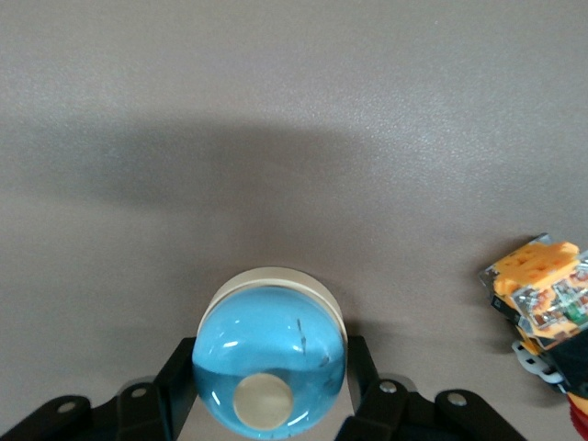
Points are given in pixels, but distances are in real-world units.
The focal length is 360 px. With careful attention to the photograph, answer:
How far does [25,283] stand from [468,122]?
0.643ft

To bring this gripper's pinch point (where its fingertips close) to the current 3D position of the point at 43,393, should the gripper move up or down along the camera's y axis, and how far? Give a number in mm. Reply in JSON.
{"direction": "down", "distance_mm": 21}

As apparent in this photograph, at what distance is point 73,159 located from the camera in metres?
0.143

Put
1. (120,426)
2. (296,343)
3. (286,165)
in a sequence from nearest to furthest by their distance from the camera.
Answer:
(120,426)
(296,343)
(286,165)

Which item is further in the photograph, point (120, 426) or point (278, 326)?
point (278, 326)

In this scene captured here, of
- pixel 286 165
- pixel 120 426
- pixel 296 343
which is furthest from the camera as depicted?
pixel 286 165

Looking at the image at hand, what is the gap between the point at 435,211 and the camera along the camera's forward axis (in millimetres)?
141

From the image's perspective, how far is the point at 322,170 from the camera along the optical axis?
0.459 ft

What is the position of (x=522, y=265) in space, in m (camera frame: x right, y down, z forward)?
(0.084, 0.016, 0.131)

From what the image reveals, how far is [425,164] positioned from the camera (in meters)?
0.138

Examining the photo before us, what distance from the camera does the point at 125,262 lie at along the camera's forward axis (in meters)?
0.151

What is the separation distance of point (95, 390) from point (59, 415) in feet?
0.244

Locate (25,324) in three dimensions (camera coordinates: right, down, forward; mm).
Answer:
(-122, 46, 158)

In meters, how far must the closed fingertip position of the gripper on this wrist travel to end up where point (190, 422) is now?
0.052

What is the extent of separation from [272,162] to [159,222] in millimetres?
53

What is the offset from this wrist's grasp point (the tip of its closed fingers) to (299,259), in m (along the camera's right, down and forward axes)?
(0.012, -0.044, -0.016)

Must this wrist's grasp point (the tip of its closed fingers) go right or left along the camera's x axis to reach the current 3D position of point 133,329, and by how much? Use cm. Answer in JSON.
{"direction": "left", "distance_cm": 6.1}

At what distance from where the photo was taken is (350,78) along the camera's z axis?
5.23 inches

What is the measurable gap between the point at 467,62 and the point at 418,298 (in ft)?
0.307

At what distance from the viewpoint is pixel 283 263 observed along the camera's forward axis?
0.148 m

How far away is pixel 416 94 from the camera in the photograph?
0.133m

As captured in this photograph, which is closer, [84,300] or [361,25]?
[361,25]

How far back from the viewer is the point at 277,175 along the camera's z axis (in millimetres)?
141

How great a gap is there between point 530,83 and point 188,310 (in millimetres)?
162

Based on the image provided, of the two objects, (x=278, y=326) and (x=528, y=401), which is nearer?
(x=278, y=326)

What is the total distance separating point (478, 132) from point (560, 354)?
0.273 ft

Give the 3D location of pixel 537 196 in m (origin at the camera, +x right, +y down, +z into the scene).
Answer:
(0.095, -0.010, 0.138)
